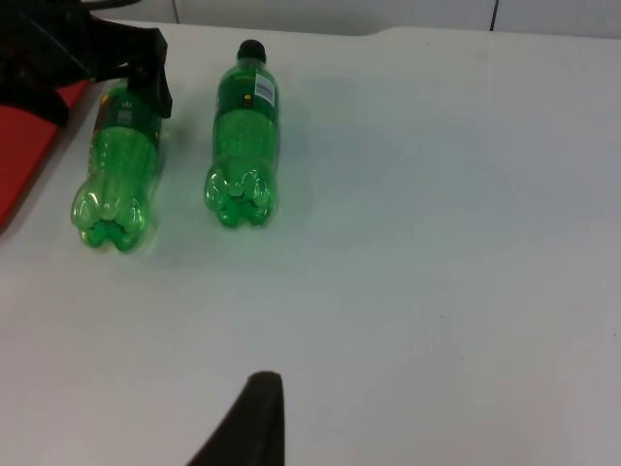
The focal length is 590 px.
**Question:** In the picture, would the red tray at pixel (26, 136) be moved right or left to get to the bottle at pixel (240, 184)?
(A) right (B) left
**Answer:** A

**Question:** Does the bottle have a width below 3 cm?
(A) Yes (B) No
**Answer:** B

